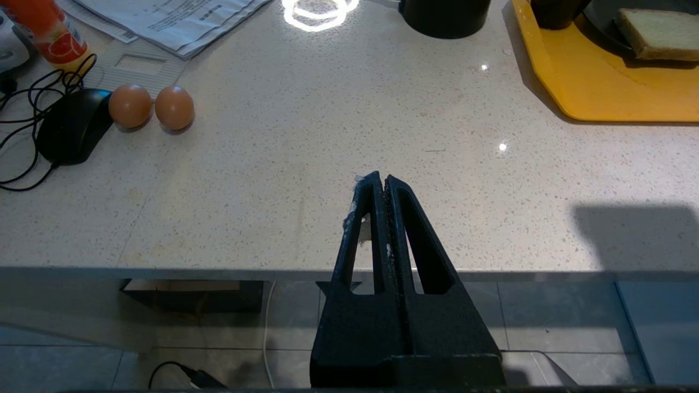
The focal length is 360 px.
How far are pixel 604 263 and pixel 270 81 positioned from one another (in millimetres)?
467

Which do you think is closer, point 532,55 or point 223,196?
point 223,196

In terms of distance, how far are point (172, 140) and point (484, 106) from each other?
0.413m

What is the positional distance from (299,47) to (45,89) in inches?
14.26

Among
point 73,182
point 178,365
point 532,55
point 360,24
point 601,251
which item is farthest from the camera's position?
point 178,365

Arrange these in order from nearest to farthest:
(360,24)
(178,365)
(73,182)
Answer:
1. (73,182)
2. (360,24)
3. (178,365)

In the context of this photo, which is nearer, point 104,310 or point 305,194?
point 305,194

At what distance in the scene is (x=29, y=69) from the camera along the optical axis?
51.0 cm

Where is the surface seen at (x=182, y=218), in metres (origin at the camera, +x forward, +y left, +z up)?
(0.392, 0.190, -0.019)

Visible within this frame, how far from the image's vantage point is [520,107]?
0.472m

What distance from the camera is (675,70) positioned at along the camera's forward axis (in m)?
0.511

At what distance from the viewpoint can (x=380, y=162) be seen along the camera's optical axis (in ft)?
1.398

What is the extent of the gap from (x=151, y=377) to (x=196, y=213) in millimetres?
916

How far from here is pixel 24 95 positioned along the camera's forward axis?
488mm

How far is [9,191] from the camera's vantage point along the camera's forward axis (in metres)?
0.415

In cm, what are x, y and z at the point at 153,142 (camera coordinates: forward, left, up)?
(44.3, 25.3, 7.6)

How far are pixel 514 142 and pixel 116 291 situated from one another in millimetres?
987

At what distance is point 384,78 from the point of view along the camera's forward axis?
0.497 meters

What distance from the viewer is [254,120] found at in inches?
18.07

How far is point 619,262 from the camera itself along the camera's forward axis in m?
0.365

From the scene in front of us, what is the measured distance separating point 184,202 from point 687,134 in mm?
642

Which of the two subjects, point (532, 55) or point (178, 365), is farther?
point (178, 365)

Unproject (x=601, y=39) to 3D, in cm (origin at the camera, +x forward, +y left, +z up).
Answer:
(52.2, -37.8, 24.6)
